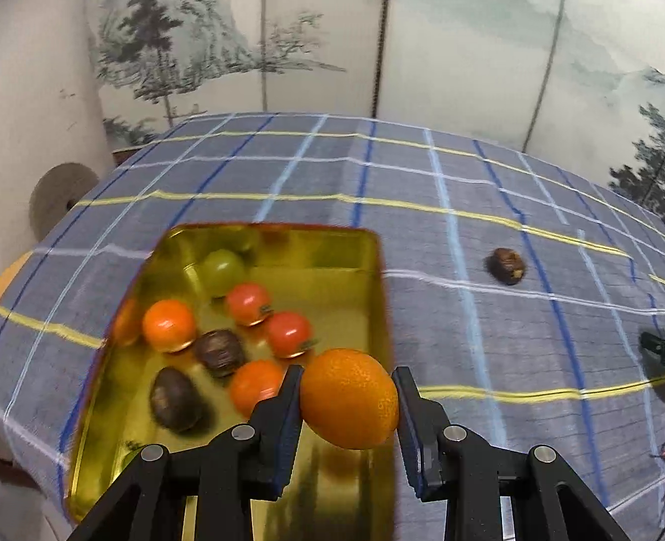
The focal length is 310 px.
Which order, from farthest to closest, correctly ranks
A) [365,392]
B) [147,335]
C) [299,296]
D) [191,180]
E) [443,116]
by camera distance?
[443,116]
[191,180]
[299,296]
[147,335]
[365,392]

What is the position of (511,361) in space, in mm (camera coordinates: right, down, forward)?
(141, 70, 205)

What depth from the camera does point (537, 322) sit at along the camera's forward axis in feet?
0.762

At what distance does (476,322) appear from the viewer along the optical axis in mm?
233

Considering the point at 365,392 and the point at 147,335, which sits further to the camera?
the point at 147,335

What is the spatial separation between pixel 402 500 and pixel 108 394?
0.641 ft

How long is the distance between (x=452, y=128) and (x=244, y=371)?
931mm

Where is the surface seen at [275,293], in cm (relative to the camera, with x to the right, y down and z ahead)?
(-4.6, 1.8, 24.8)

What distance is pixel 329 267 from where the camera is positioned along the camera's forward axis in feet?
0.871

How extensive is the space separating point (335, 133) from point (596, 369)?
1.673 ft

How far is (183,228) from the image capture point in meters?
0.234

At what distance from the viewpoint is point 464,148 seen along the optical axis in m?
0.503

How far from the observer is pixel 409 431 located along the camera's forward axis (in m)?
0.076

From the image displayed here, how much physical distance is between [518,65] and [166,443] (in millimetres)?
1063

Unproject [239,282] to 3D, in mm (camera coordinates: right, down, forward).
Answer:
(-74, 9, 235)

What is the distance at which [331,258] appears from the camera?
0.258 m

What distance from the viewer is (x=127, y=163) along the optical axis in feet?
1.489

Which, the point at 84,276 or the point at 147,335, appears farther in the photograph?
the point at 84,276

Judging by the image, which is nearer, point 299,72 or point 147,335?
point 147,335

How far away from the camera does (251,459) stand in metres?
0.066

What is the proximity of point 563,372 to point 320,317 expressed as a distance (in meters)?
0.213

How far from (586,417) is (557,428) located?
3.8 cm

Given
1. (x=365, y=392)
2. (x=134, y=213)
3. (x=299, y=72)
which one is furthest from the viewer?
(x=299, y=72)
